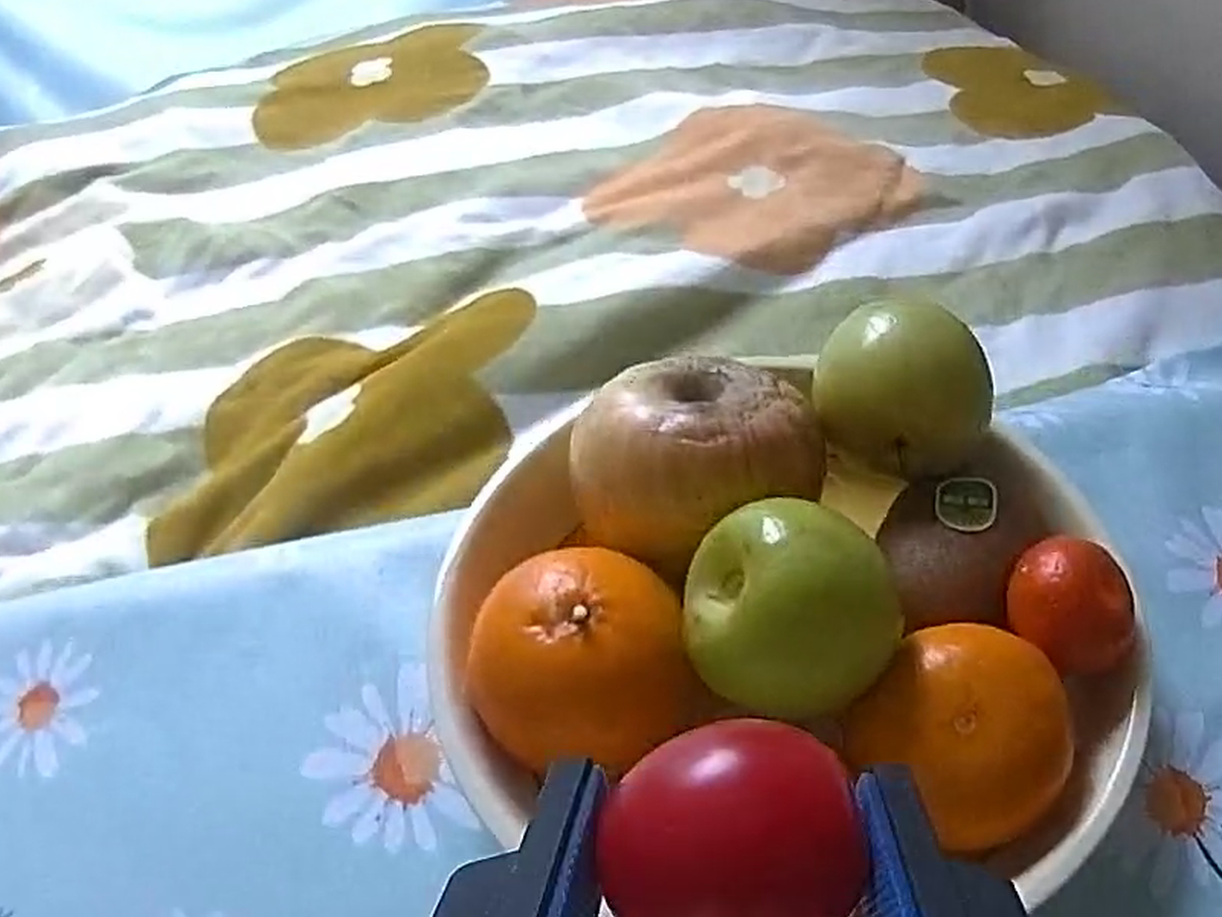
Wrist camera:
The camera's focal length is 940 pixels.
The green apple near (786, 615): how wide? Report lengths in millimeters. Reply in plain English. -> The green apple near (786, 615) is approximately 50 millimeters in width.
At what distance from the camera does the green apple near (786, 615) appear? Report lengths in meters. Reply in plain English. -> The estimated depth of the green apple near (786, 615) from the camera is 0.210 meters.
